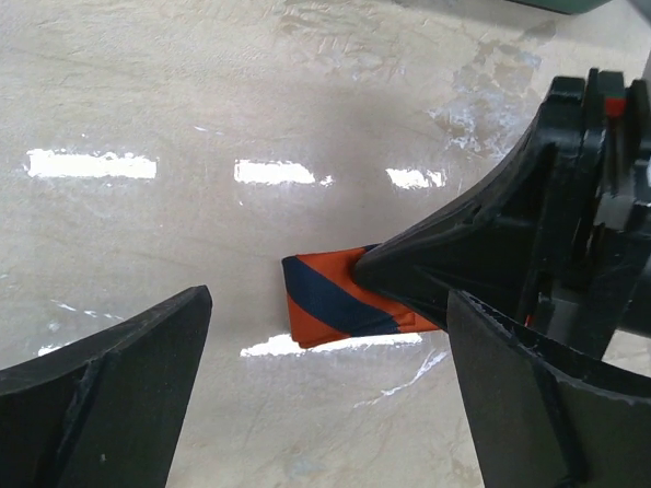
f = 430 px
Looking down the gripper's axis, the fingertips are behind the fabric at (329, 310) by 3 centimetres.
